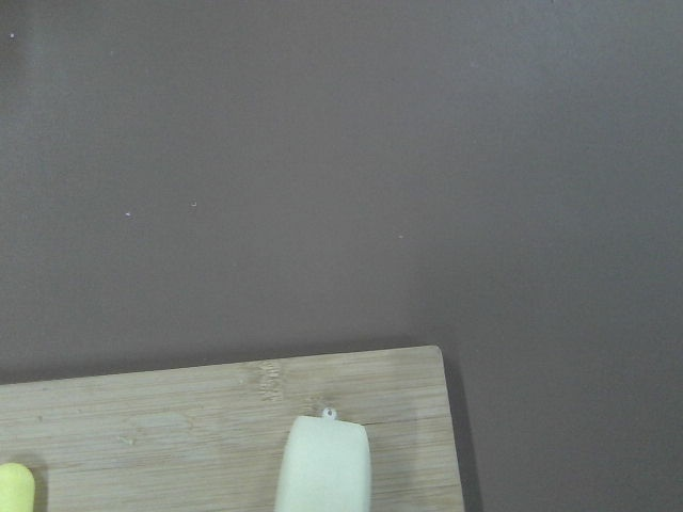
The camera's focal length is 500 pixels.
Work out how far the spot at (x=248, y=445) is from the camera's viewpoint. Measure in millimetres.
232 millimetres.
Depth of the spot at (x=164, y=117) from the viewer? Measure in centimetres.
28.4 centimetres.
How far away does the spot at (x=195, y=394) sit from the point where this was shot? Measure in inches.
9.3 inches.
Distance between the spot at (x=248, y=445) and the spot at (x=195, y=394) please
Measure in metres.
0.035 metres.
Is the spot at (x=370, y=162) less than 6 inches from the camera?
No.
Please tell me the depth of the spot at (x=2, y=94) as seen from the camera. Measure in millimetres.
284 millimetres.
